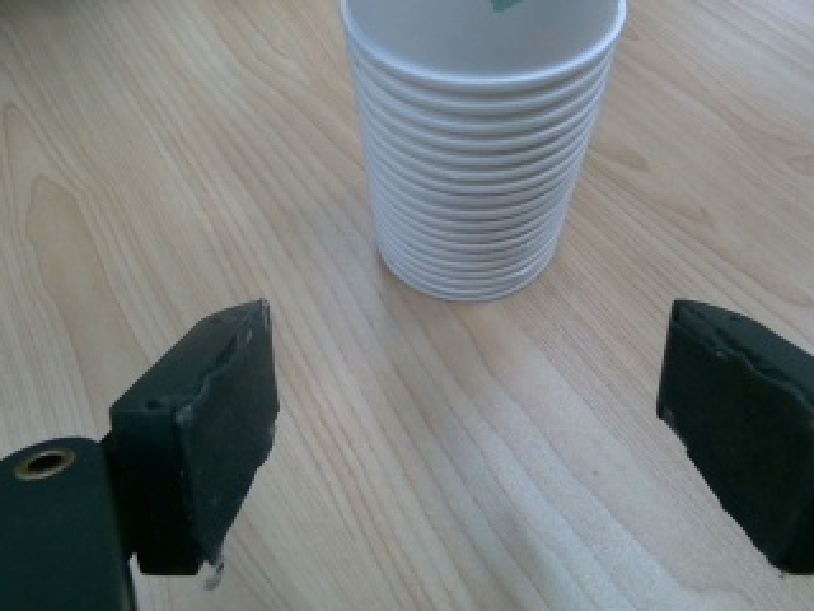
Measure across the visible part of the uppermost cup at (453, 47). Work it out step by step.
Real span ≈ 5.9 cm
Edges: (359, 47), (609, 47)
Span in pixels = 609 - 359 = 250 px
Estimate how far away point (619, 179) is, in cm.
23.5
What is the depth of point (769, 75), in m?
0.267
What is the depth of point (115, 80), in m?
0.277
